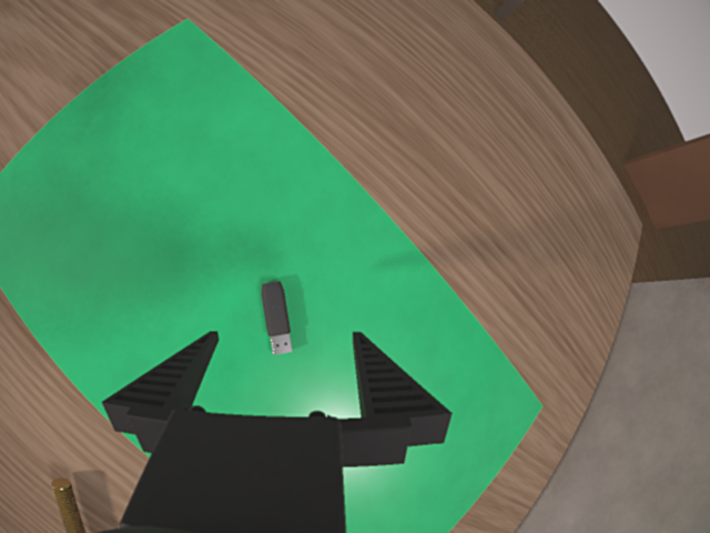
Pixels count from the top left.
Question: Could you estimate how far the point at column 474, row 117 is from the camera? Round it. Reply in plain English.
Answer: Depth: 0.29 metres.

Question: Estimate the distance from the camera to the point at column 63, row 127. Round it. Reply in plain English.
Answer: About 0.17 metres from the camera.

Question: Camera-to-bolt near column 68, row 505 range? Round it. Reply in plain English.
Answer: Somewhere near 0.13 metres.

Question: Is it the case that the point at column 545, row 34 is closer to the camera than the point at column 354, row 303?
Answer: No.

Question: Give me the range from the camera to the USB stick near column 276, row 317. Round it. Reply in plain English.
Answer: I'd say 0.21 metres.

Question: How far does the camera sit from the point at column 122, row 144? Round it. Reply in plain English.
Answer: I'd estimate 0.19 metres.

